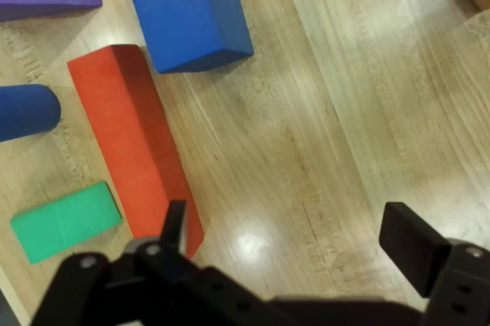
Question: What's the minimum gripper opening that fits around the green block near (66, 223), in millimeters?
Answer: 38 millimeters

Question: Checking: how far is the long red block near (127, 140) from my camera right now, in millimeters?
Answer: 237 millimeters

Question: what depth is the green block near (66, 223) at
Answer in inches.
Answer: 10.7 inches

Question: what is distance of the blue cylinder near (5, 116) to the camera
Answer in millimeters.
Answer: 236 millimeters

